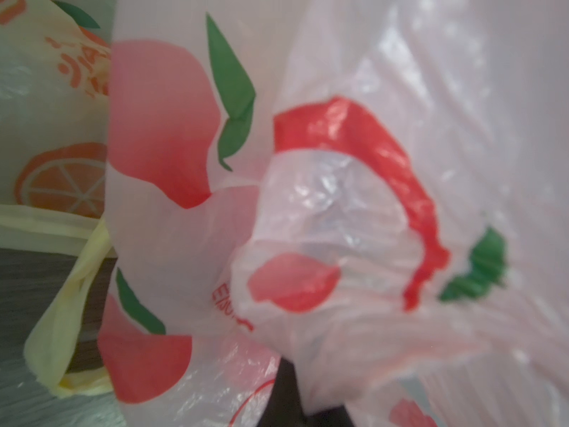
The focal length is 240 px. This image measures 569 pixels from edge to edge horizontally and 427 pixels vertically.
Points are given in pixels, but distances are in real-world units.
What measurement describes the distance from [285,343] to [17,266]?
0.138 metres

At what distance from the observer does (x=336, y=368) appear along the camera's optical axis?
7.8 centimetres

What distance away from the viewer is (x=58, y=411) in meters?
0.130

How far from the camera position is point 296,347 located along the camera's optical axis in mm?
80

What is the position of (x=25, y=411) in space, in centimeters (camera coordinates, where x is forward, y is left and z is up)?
(12.3, 12.3, -8.8)

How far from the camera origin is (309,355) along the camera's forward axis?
0.252 feet

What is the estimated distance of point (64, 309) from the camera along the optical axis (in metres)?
0.128

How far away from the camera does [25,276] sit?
0.126m

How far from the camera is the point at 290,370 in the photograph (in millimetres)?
72

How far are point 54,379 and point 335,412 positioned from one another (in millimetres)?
148

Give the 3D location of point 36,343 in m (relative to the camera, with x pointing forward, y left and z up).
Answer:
(0.126, 0.121, -0.060)

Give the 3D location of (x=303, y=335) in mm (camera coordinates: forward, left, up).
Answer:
(84, -7, -40)

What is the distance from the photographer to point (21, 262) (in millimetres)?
126

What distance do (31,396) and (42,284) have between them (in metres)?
0.049

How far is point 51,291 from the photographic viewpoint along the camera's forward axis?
132mm
